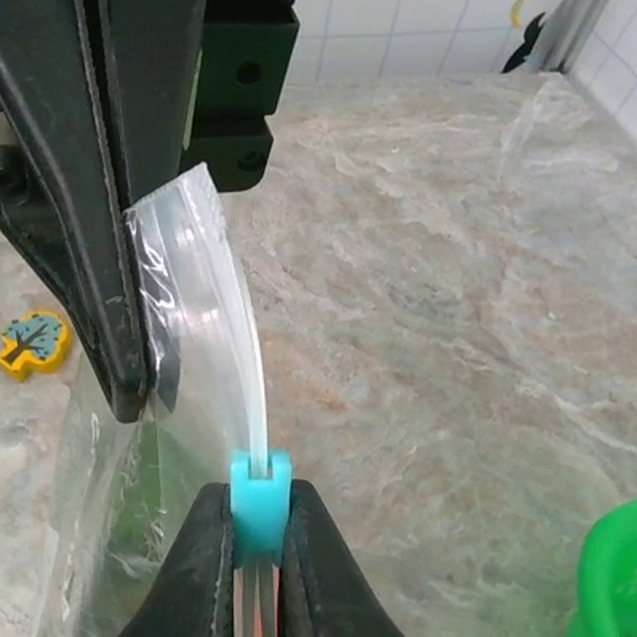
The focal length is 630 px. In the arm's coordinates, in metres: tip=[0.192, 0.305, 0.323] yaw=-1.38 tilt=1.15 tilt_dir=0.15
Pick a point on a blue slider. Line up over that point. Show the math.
Blue slider: at (258, 487)
Spot straight below the gripper: (258, 516)
Error right in the image ≈ -0.001 m
Error up in the image ≈ -0.001 m
Image right, in the arm's axes = (cos(yaw), sin(yaw)) = (cos(-1.38), sin(-1.38)) = (0.190, -0.982)
Image up, in the arm's axes = (-sin(yaw), cos(yaw)) = (0.982, 0.190)
Move = error right × image right + error up × image up = -0.001 × (0.190, -0.982) + (-0.001) × (0.982, 0.190) = (-0.001, 0.001) m
New position = tip + move = (0.192, 0.305) + (-0.001, 0.001) = (0.191, 0.306) m
Length of the move = √((-0.001)² + 0.001²) = 0.001 m
Lined up to begin with (within 0.02 m)? 0.001 < 0.02, so yes
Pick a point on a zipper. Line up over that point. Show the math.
Zipper: at (245, 359)
Spot straight below the gripper: (258, 516)
Error right in the image ≈ -0.003 m
Error up in the image ≈ 0.017 m
Image right, in the arm's axes = (cos(yaw), sin(yaw)) = (cos(-1.38), sin(-1.38)) = (0.190, -0.982)
Image up, in the arm's axes = (-sin(yaw), cos(yaw)) = (0.982, 0.190)
Move = error right × image right + error up × image up = -0.003 × (0.190, -0.982) + 0.017 × (0.982, 0.190) = (0.016, 0.006) m
New position = tip + move = (0.192, 0.305) + (0.016, 0.006) = (0.208, 0.311) m
Length of the move = √(0.016² + 0.006²) = 0.017 m
Lined up to begin with (within 0.02 m)? 0.017 < 0.02, so yes
